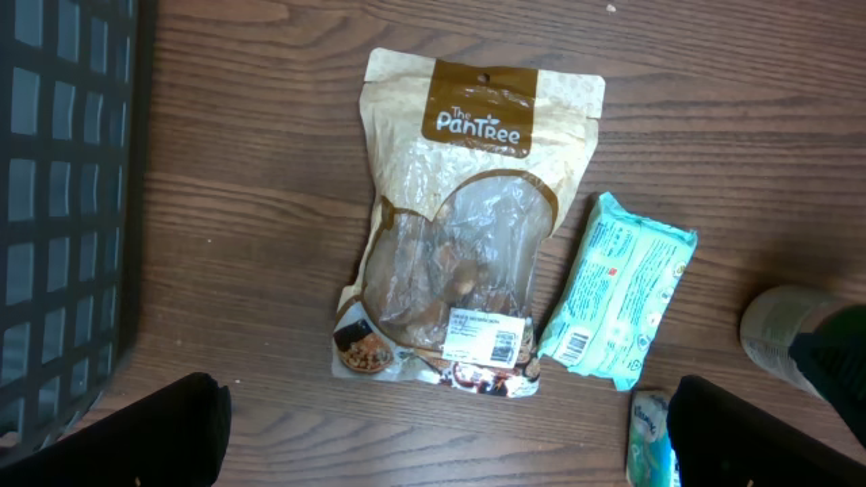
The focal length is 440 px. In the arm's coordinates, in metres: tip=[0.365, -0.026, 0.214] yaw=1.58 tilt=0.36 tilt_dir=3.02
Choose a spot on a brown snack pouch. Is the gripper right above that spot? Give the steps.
Brown snack pouch: pixel (482, 133)
Where the gripper would land: (419, 266)
Error right in the image ≈ 0.040 m
Error up in the image ≈ 0.085 m
Image right, in the arm's axes = (cos(yaw), sin(yaw)) = (cos(1.58), sin(1.58)) = (-0.009, 1.000)
Image up, in the arm's axes = (-sin(yaw), cos(yaw)) = (-1.000, -0.009)
Move = error right × image right + error up × image up = 0.040 × (-0.009, 1.000) + 0.085 × (-1.000, -0.009) = (-0.085, 0.039) m
Target = tip + move = (0.365, -0.026) + (-0.085, 0.039) = (0.280, 0.013) m
Distance to move = √((-0.085)² + 0.039²) = 0.094 m
Lined up (within 0.02 m)? 0.094 ≥ 0.02, so no
